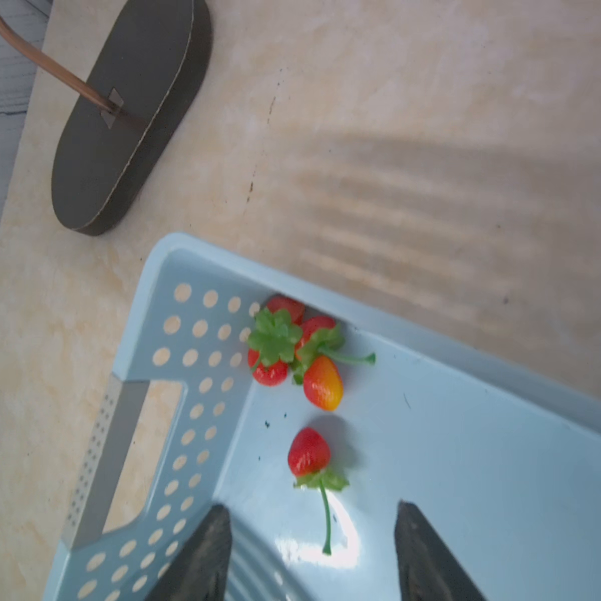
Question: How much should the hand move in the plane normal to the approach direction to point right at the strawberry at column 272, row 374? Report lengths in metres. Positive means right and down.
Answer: -0.025, 0.023

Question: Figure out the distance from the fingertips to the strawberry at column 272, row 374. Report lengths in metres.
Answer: 0.095

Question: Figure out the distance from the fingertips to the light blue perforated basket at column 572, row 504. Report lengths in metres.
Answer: 0.104

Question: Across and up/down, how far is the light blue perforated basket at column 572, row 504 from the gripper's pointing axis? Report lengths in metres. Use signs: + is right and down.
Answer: 0.098, 0.030

